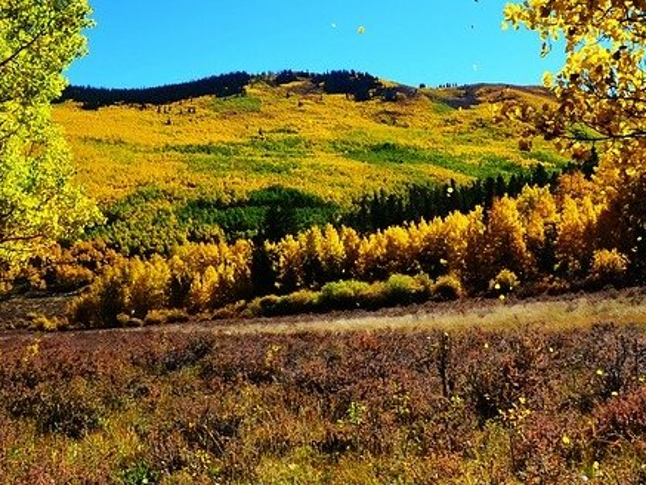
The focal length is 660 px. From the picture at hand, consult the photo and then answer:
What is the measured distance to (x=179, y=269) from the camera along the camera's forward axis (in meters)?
52.4

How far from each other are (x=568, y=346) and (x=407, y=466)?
25.4 feet

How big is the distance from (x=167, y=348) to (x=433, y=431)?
10799mm

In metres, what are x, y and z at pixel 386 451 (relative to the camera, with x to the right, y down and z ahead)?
(0.66, 2.12, 6.86)

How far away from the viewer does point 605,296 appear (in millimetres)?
25640

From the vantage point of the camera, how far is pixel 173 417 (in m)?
8.78

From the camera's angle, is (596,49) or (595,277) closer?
(596,49)

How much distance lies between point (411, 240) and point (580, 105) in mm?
44445

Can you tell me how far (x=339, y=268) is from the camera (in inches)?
1924

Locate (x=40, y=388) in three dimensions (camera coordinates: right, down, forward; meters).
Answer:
(-4.44, 2.27, 10.82)

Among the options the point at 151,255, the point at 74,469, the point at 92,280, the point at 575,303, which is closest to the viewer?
the point at 74,469

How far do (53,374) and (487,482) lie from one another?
9.66 metres

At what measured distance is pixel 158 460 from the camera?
6.75 metres

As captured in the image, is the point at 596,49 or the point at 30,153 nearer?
the point at 596,49

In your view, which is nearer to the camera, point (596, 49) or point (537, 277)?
point (596, 49)

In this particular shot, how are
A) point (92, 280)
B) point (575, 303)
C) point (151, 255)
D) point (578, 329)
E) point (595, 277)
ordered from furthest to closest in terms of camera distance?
point (151, 255) → point (92, 280) → point (595, 277) → point (575, 303) → point (578, 329)

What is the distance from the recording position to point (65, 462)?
644cm

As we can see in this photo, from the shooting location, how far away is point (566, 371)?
33.5 ft

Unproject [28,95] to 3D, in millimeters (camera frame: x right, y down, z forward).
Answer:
(-3396, -1716, 7690)

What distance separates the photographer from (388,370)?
37.6 feet

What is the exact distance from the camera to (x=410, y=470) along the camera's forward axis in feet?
19.4

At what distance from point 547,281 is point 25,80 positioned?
3108 cm

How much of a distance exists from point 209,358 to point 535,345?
6.86m
